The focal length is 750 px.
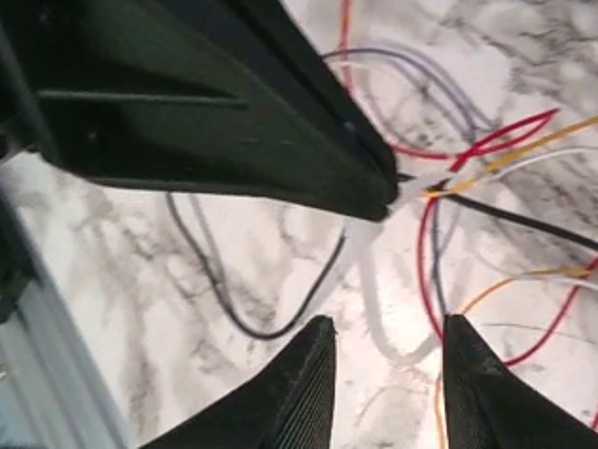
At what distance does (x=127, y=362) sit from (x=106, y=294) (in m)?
0.043

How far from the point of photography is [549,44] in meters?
0.272

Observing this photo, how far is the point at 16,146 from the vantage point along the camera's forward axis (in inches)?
7.29

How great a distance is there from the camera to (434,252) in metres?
0.298

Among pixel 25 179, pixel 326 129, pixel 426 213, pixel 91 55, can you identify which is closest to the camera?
pixel 326 129

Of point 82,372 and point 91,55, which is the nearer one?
point 91,55

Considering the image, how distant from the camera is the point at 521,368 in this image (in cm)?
26.8

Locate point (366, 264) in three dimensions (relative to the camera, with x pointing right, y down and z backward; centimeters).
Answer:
(2.9, 1.7, -32.0)

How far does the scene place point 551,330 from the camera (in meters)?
0.261

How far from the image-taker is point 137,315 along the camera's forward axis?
1.382 ft

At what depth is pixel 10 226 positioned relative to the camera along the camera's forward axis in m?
0.513

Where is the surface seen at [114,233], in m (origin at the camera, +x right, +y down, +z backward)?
(-0.104, 0.006, -0.441)

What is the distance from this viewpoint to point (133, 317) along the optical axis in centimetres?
42.3

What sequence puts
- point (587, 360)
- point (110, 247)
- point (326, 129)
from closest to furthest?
1. point (326, 129)
2. point (587, 360)
3. point (110, 247)

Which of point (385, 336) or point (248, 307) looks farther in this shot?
point (248, 307)

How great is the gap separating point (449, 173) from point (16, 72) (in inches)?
6.97

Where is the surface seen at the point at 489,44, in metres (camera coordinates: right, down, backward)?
(0.076, -0.071, -0.289)

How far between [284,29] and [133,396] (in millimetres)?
309

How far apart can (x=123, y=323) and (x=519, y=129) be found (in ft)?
0.828

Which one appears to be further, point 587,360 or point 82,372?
point 82,372

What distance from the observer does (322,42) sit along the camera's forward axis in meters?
0.348

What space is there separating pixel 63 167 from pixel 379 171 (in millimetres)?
77

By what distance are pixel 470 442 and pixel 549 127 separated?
0.658ft
